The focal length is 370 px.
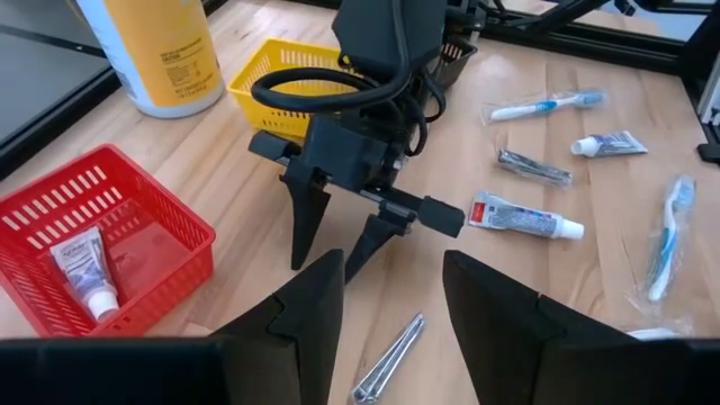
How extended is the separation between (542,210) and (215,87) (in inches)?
15.37

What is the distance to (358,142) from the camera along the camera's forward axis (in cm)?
22.9

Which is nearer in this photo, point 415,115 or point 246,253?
point 415,115

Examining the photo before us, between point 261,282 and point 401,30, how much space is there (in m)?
0.218

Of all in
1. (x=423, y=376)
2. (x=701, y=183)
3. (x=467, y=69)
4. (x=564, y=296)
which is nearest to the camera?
(x=423, y=376)

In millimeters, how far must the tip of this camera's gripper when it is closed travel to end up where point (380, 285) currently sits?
202

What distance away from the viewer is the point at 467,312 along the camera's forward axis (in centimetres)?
8.7

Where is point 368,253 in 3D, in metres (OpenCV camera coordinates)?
(0.004, 0.038, 0.287)

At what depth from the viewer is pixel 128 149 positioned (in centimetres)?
38.9

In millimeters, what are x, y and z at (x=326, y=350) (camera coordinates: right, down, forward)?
(-8, 33, 83)

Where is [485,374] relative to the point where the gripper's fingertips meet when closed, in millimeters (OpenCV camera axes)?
(17, 18, -30)

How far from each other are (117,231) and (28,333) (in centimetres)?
9.5

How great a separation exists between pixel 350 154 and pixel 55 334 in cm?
21.1

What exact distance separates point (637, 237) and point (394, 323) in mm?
256

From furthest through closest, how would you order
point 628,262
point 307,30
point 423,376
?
point 307,30
point 628,262
point 423,376

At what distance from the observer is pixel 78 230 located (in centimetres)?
31.8

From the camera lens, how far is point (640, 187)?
0.390m

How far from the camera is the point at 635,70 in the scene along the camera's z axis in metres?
0.536

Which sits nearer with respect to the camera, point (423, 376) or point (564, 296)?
point (423, 376)

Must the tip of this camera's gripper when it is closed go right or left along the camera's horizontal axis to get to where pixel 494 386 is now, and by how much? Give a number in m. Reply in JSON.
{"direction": "right", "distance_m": 0.017}

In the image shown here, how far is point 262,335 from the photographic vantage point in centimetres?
6.0

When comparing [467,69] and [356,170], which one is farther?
[467,69]

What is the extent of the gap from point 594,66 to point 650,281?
0.361 m

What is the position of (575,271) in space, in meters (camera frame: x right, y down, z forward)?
(0.190, 0.059, 0.323)

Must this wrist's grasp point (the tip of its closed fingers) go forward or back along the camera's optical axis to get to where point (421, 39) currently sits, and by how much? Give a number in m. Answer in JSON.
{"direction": "forward", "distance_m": 0.097}

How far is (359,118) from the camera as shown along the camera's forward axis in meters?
0.259

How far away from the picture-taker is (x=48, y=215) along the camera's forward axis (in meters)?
0.299
